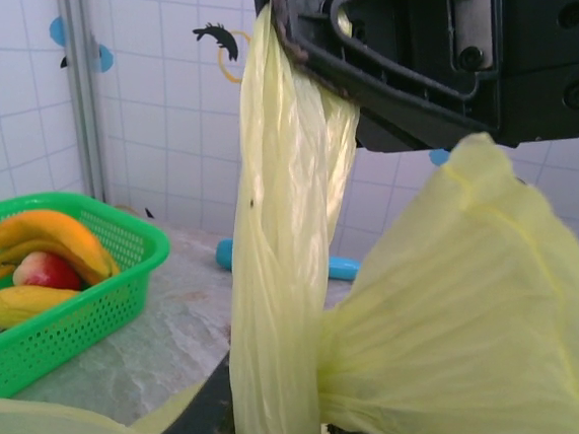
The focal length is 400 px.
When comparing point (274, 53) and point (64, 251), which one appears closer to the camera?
point (274, 53)

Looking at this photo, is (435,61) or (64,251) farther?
(64,251)

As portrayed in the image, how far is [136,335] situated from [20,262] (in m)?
0.19

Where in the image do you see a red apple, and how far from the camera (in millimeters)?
(47, 272), 483 millimeters

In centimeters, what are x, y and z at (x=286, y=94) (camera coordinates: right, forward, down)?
(-0.1, 8.4, -2.6)

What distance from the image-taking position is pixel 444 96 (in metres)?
0.11

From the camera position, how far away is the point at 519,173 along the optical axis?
0.64 m

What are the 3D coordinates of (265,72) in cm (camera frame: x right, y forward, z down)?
(-0.5, 8.4, -3.0)

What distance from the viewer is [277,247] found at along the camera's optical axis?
0.08 meters

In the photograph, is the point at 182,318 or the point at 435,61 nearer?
the point at 435,61

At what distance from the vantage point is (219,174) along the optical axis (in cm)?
75.1

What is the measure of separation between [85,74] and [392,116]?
0.75 metres

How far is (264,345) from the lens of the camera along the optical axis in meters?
0.07

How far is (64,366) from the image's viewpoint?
1.360 feet

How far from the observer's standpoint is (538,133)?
0.390ft

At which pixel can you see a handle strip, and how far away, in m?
(283, 280), 0.075 m

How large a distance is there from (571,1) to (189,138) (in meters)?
0.69

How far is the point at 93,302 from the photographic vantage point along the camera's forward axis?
405 mm

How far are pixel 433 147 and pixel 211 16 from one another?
0.62 m
